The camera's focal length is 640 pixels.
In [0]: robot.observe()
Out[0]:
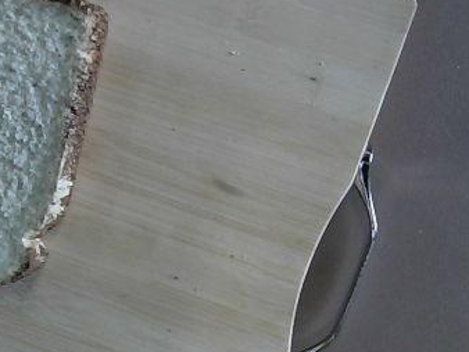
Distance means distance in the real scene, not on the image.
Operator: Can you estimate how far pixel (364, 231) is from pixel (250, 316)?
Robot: ~6.6 cm
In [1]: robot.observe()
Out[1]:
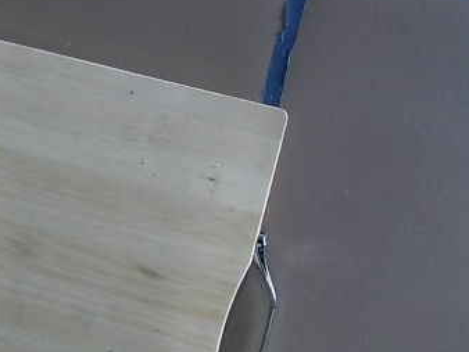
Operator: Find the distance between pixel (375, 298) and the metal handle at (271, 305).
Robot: ~5.6 cm
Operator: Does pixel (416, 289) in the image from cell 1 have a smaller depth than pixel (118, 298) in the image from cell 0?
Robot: no
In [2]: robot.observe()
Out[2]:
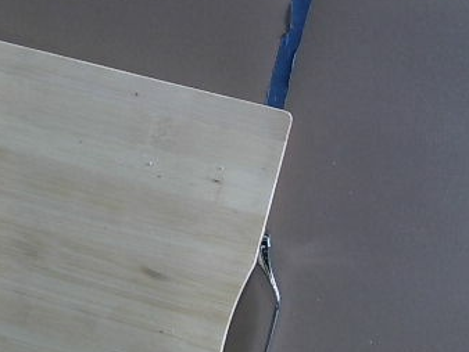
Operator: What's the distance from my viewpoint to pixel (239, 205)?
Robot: ~34.2 cm
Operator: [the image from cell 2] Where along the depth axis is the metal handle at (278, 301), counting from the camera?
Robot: ~35.0 cm
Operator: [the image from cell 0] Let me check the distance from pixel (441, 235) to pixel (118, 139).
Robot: ~15.4 cm
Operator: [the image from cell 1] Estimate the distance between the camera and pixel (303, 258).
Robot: ~35.0 cm
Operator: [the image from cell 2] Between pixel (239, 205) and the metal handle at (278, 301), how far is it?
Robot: ~5.7 cm
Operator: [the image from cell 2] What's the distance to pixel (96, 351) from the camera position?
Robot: ~34.3 cm
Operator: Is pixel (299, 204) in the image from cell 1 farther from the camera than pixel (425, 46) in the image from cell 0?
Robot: yes
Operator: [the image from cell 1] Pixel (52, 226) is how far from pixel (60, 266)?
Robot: ~2.2 cm
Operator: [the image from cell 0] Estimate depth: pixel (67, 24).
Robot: ~28.2 cm
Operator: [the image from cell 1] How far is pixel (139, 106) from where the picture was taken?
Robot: ~34.3 cm
